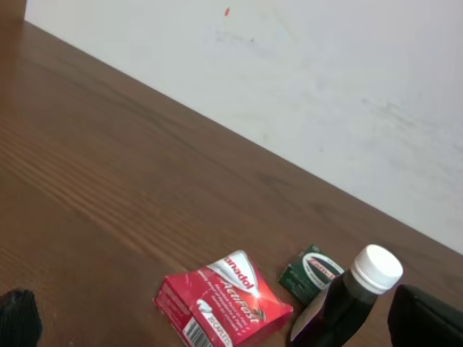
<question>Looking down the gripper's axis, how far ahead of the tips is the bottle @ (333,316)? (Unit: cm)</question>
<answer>~13.0 centimeters</answer>
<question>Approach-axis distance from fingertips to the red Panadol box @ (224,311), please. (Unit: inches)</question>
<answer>~5.0 inches</answer>
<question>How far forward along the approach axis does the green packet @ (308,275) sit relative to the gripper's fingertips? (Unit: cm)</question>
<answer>~20.7 centimeters</answer>
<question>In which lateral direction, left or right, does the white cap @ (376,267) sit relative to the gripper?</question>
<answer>right</answer>
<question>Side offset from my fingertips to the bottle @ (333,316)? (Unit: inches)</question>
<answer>right: 3.8 inches</answer>
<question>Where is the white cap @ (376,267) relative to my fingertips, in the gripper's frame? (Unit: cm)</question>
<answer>right: 12.0 centimeters; down: 9.8 centimeters; forward: 13.2 centimeters</answer>
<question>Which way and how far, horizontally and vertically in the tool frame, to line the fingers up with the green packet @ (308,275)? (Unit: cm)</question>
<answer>right: 9.9 centimeters; down: 17.1 centimeters</answer>
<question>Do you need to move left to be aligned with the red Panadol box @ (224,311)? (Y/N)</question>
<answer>N</answer>
